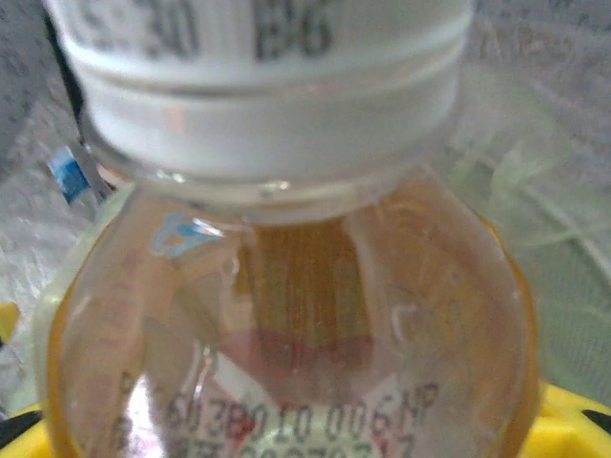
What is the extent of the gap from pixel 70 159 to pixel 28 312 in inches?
9.38

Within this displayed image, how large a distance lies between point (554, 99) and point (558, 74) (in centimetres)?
3.2

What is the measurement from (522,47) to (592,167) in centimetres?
16.5

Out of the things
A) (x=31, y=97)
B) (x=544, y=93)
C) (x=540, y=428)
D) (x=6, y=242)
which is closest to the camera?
(x=540, y=428)

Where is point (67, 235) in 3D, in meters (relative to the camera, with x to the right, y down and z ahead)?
(-0.365, 0.009, 0.563)

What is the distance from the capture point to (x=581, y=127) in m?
0.40

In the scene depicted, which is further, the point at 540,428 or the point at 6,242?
the point at 6,242

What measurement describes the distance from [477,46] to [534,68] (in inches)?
2.77

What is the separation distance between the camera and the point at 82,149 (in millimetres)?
539

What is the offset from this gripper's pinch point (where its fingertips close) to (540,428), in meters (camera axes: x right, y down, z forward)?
(0.035, -0.005, -0.036)

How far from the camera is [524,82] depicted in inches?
16.86

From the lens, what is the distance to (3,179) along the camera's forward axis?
0.63m

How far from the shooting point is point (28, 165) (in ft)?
2.04

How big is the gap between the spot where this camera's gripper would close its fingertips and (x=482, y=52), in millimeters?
485

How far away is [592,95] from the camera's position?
1.329 ft

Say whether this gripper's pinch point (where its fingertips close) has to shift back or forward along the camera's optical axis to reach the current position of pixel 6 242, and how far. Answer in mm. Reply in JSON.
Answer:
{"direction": "forward", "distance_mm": 501}

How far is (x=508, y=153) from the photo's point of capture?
1.362 feet

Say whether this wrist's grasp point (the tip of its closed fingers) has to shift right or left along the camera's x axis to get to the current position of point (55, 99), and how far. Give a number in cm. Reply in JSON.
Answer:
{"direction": "left", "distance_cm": 43.6}

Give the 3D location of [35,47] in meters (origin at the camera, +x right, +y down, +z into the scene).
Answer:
(-0.490, -0.330, 0.668)

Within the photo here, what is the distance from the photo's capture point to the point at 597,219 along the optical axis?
0.38 metres

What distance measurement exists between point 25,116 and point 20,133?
0.210ft

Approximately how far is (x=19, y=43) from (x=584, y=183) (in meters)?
0.88

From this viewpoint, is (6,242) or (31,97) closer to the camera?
(6,242)

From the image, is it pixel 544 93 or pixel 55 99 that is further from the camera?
pixel 55 99

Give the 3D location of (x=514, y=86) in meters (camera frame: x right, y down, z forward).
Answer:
(0.242, -0.167, 0.430)

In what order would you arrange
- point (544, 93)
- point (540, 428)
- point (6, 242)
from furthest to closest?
point (6, 242) > point (544, 93) > point (540, 428)

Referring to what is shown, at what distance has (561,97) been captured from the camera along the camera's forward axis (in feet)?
1.35
